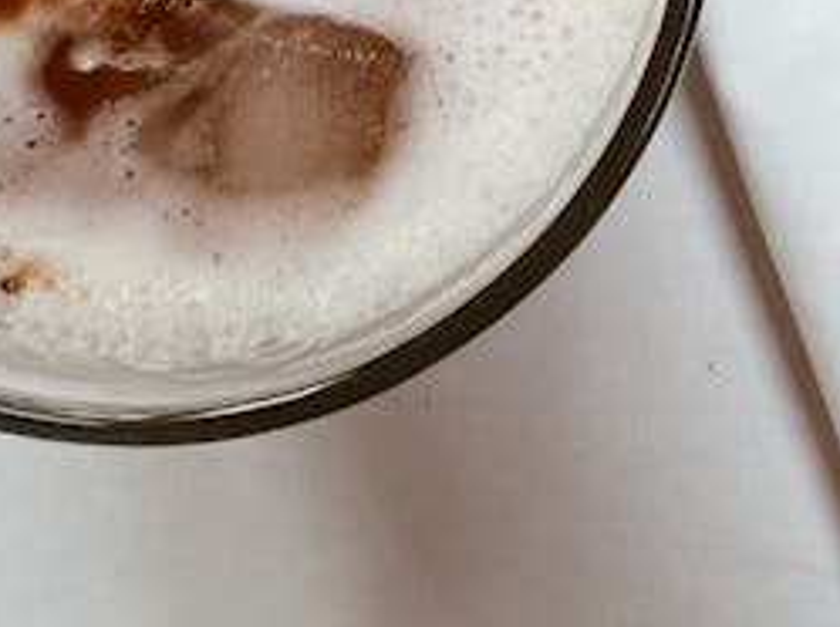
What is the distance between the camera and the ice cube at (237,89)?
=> about 30.3 centimetres
